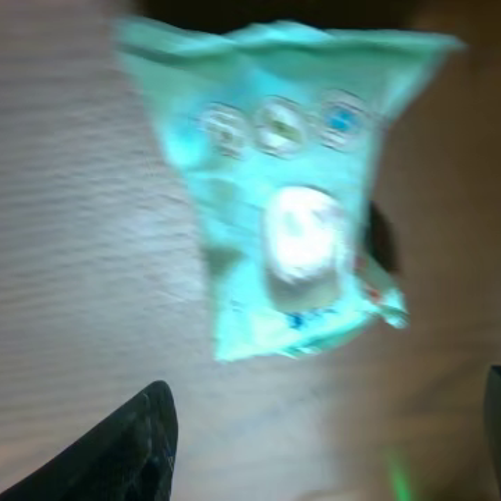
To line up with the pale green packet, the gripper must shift left.
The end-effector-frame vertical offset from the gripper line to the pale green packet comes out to 0.058 meters up.
